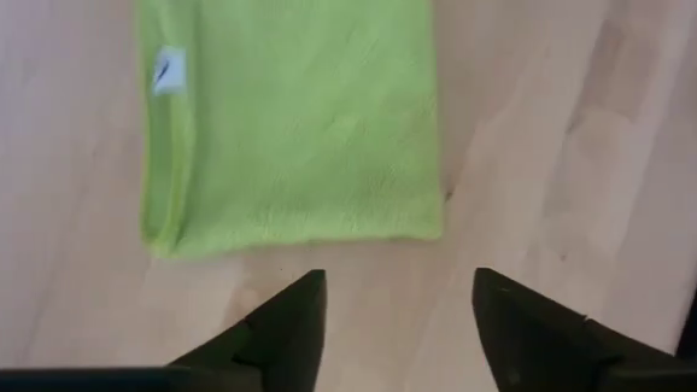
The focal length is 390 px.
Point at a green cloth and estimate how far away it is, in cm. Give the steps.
Pixel: (293, 152)
Edges: (146, 128), (435, 123)
Apparent size = sqrt((435 - 146)^2 + (128 - 123)^2) = 289 px
Real size: about 14.9 cm
Depth = focal length * real size / apparent size = 390 * 14.9 / 289 = 20.1 cm
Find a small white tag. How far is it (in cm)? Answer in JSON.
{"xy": [173, 77], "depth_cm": 19.6}
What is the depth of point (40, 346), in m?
0.205
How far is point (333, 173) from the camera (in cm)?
20.4
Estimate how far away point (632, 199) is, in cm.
20.7
